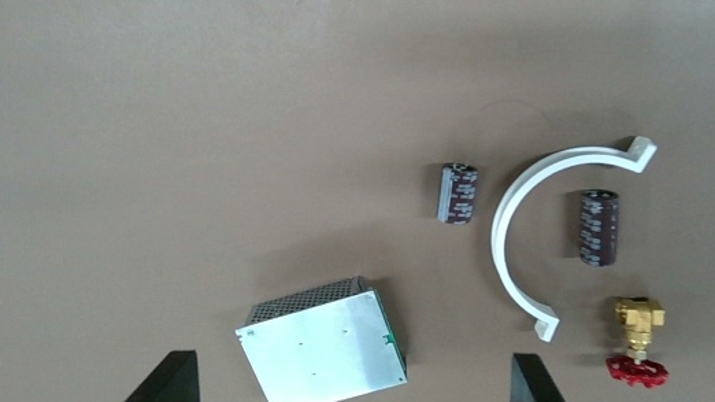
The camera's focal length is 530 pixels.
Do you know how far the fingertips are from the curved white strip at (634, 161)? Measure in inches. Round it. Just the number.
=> 14
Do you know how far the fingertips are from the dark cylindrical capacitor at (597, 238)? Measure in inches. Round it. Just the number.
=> 14
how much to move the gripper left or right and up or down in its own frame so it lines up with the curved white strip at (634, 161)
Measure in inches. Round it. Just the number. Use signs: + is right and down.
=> 8, -2
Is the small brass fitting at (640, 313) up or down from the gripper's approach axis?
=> down
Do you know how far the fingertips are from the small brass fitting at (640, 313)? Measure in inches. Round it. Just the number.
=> 16
